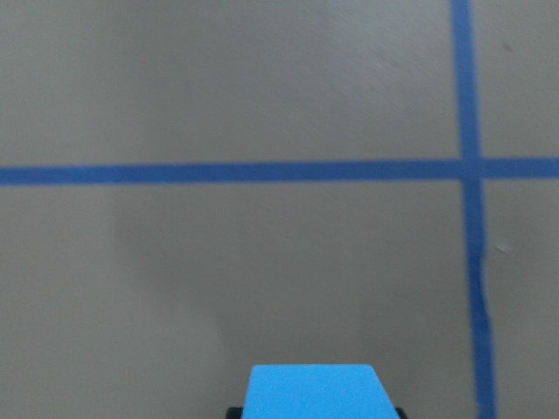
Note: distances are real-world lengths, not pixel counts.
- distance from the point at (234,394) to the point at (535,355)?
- 152mm
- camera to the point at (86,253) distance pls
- 217mm
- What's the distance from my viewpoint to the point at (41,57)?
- 221mm
